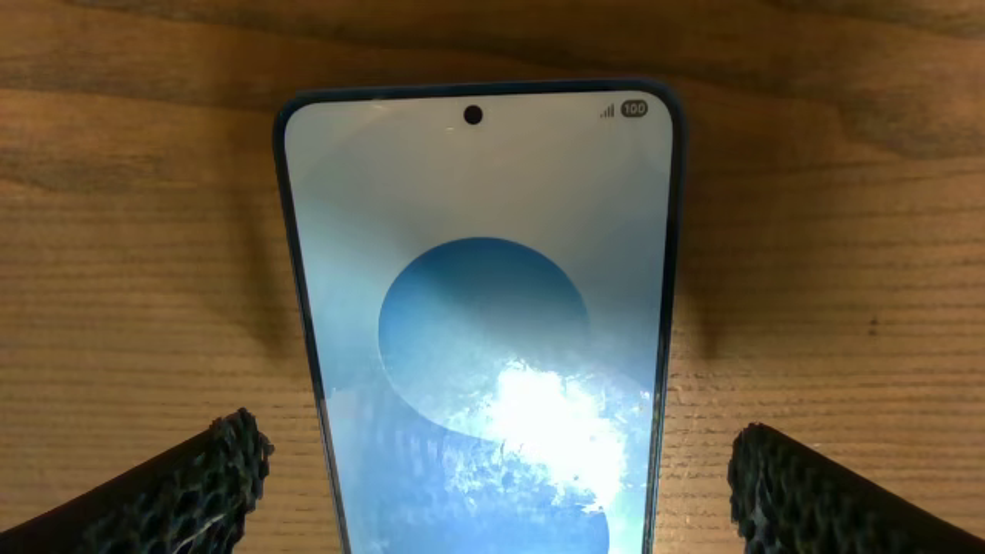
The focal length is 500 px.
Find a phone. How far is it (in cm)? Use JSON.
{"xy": [480, 197], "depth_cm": 9.4}
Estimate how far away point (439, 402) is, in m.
0.108
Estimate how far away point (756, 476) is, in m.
0.091
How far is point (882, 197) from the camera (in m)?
0.099
